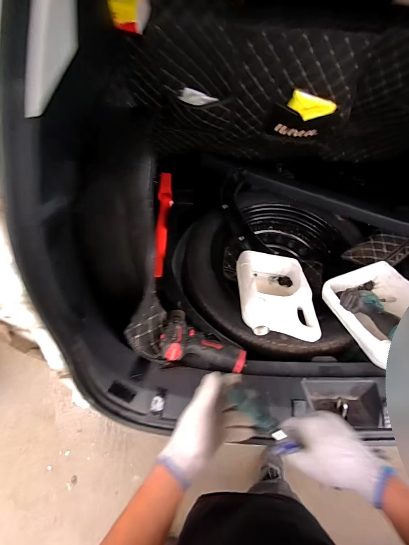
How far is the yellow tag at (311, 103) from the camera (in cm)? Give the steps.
Edges: (289, 99), (332, 114)
Real size: about 12.7 cm
Size in pixels = sqrt((332 - 289)^2 + (114 - 99)^2) = 46 px
Focal length: about 280 px
Distance from the camera = focal length * real size / size in pixels = 280 * 12.7 / 46 = 77.3 cm
